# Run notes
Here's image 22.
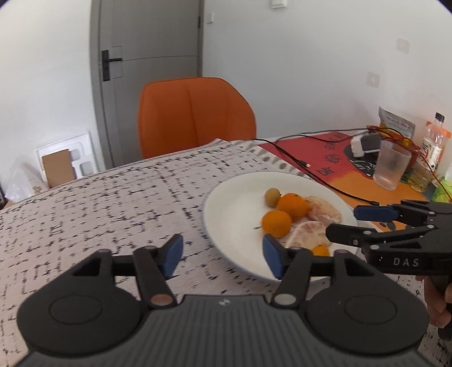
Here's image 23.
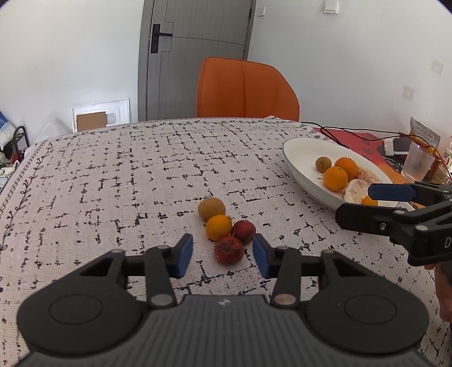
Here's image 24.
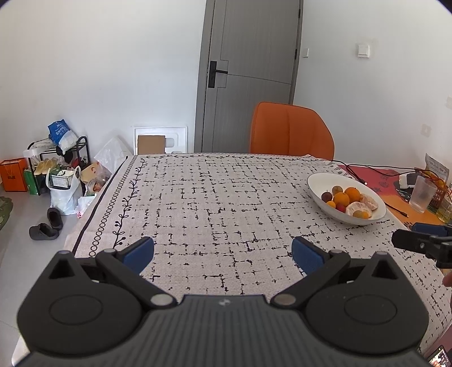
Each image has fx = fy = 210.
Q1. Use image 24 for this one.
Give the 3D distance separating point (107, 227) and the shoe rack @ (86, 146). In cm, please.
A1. Around 170.3 cm.

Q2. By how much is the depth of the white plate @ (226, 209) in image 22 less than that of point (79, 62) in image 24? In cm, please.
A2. 94.2 cm.

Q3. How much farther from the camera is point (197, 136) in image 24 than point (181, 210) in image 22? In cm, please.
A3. 148.7 cm.

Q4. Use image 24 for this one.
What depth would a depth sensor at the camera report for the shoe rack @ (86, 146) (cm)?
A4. Around 157.0 cm.

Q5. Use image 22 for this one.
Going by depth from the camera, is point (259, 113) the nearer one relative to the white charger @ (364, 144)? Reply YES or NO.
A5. NO.

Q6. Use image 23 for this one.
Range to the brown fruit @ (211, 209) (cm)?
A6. Around 20.2 cm.

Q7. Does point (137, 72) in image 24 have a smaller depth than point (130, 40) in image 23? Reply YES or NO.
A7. NO.

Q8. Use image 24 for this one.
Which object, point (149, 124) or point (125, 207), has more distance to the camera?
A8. Point (149, 124).

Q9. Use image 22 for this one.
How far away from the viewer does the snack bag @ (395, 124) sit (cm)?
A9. Around 48.3 cm.

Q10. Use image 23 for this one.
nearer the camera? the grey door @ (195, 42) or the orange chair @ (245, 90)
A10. The orange chair.

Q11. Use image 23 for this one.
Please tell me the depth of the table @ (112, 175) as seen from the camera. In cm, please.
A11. Around 25.0 cm.

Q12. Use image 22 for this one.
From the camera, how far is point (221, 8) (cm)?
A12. Around 107.5 cm.

